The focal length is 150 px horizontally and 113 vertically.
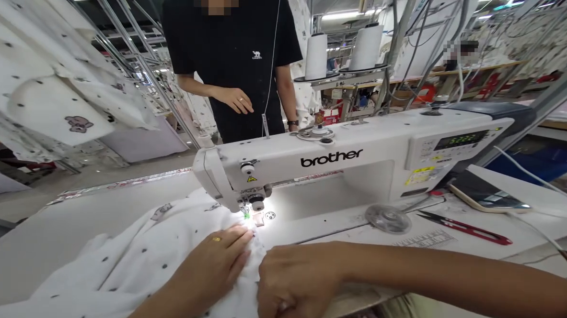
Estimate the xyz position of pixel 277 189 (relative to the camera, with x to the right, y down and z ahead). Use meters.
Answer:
(-0.018, 0.110, 0.402)

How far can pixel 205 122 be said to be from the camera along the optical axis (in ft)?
6.450

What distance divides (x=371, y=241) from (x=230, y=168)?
29.1 centimetres

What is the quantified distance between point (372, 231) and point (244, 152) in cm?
29.8

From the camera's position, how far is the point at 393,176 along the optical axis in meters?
0.286

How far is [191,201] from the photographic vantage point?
1.074 ft

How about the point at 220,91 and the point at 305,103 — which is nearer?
the point at 220,91

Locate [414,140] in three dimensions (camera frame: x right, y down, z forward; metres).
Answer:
(0.182, -0.033, 0.231)

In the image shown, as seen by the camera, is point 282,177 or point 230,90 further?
point 230,90

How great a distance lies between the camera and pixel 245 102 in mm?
521

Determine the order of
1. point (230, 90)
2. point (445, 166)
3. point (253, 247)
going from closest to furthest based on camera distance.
point (253, 247) < point (445, 166) < point (230, 90)

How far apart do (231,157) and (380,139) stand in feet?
0.673

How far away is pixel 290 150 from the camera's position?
0.197 metres

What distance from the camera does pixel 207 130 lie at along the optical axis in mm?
2151

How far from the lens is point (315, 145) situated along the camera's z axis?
0.204 m

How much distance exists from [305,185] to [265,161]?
9.86 inches

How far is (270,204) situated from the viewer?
0.354m

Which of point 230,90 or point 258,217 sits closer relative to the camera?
point 258,217

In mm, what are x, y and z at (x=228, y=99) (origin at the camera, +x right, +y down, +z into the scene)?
(-191, -274, 508)

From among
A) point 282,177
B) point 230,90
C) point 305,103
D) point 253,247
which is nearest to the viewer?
point 282,177

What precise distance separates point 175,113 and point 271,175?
2456mm

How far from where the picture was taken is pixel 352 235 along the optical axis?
0.279 m

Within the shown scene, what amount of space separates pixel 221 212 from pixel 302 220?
173 mm
